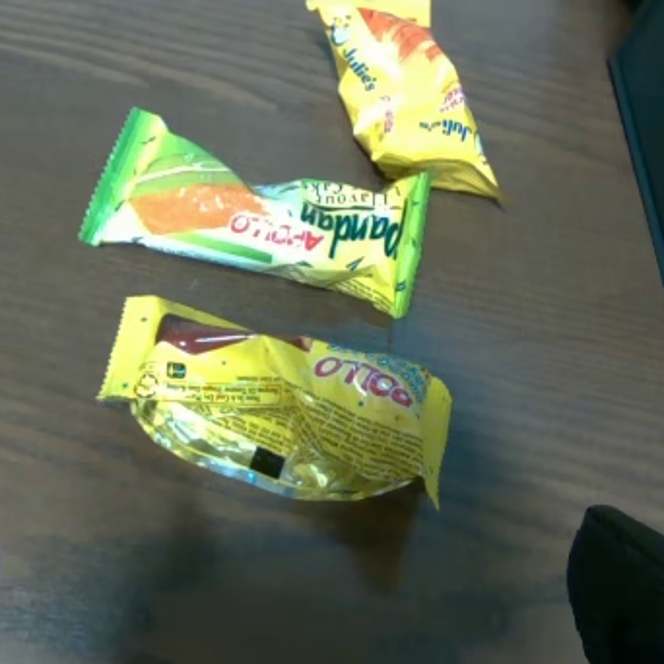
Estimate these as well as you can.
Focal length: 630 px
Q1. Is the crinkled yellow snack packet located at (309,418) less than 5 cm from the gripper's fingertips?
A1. no

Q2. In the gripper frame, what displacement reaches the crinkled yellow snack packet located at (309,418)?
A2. right: 1.0 cm, down: 3.6 cm, forward: 8.2 cm

